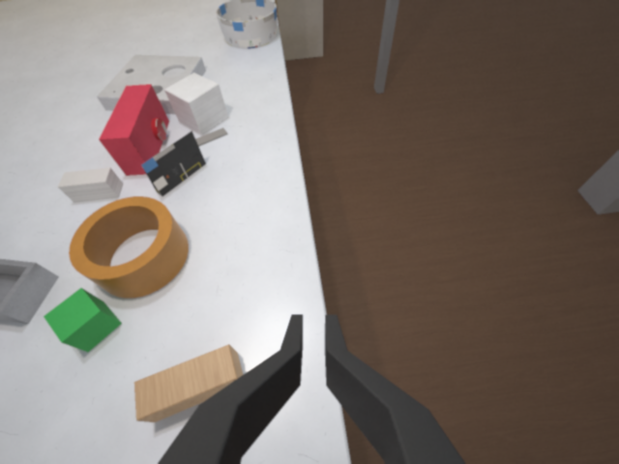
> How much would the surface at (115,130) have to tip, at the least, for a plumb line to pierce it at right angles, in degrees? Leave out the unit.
0
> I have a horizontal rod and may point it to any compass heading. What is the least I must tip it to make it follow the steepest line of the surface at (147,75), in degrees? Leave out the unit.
0
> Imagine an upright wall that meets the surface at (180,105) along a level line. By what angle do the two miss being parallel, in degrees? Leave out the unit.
0
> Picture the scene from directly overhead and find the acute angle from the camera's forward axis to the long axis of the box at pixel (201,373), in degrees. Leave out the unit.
72
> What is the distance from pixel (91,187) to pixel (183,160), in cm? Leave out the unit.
11.8
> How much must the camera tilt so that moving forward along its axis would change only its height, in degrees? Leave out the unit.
34
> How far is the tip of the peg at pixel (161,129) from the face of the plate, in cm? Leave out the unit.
0.7
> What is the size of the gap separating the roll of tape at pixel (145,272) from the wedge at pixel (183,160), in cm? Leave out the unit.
4.0
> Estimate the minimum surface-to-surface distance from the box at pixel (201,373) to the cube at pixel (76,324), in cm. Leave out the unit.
7.6
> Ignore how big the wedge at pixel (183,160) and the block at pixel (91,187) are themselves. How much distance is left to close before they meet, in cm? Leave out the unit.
5.0
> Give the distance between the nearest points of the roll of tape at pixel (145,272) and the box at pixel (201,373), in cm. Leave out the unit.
9.5
